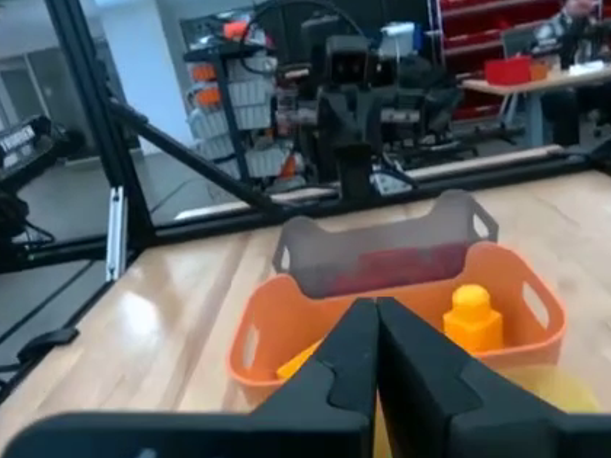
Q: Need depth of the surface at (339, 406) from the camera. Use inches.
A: Depth: 2.3 inches.
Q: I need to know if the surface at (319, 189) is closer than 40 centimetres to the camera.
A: No
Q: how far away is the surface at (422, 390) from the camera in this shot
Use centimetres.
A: Estimated at 6.6 centimetres.
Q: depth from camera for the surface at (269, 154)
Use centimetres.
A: I'd estimate 297.9 centimetres.
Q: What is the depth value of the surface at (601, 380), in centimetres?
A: Roughly 30.7 centimetres.
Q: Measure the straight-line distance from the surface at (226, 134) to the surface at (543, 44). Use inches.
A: I get 70.5 inches.
